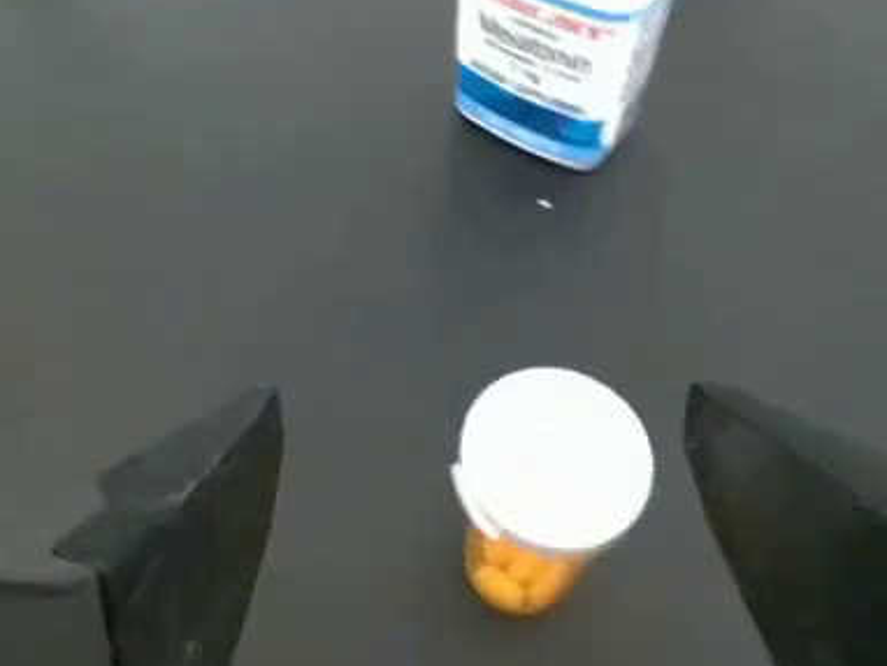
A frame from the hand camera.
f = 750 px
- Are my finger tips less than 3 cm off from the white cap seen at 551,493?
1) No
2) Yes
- 2
